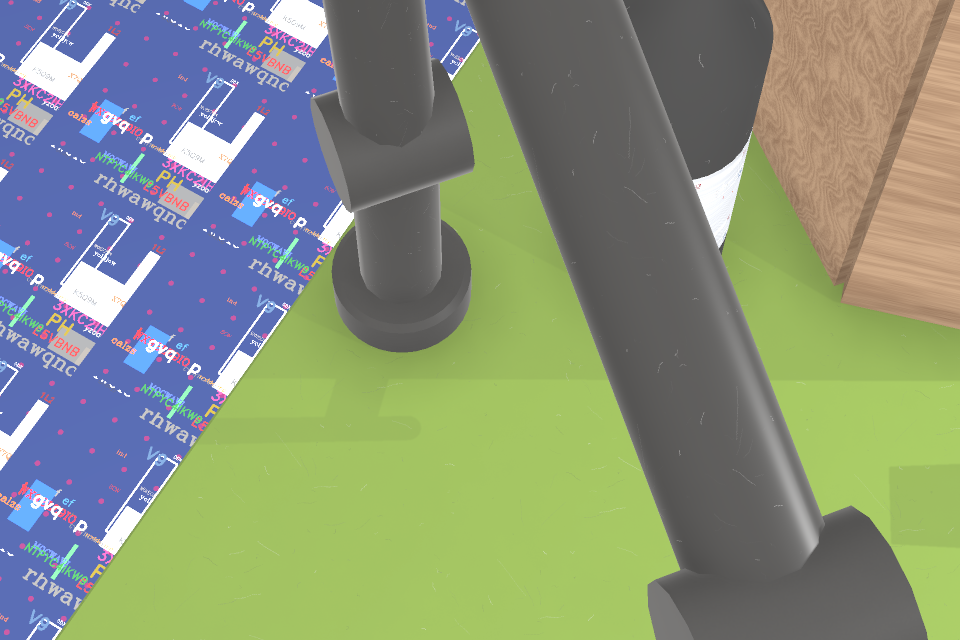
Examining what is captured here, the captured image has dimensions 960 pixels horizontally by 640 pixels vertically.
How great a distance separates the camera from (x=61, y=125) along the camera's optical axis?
1975 millimetres

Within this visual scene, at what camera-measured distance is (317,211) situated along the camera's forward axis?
1.936 m

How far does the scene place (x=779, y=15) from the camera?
115.2cm

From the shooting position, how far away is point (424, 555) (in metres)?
1.147

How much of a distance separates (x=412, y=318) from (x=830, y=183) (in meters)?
0.253

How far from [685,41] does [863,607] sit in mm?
436

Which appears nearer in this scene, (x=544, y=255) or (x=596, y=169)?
(x=596, y=169)

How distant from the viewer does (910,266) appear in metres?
1.153

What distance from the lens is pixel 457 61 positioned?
2.008 metres

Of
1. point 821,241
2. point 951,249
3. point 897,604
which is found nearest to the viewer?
point 897,604

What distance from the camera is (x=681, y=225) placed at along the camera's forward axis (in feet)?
2.056

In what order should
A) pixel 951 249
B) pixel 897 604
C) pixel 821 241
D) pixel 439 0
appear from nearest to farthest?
1. pixel 897 604
2. pixel 951 249
3. pixel 821 241
4. pixel 439 0

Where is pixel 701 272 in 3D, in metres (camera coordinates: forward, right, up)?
(0.626, 0.068, 0.015)

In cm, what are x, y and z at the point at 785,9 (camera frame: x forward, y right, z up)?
(114.0, 17.2, 17.5)

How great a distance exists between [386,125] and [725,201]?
220 mm

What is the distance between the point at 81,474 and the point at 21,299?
18.8 cm

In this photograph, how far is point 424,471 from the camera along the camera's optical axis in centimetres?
116.9

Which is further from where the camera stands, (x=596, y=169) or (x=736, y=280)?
(x=736, y=280)

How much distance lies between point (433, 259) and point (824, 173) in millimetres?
232

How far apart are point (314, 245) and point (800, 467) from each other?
1.320 meters

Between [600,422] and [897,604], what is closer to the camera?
[897,604]

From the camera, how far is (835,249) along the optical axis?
3.925 ft

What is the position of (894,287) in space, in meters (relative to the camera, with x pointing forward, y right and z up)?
(1.179, 0.241, 0.019)
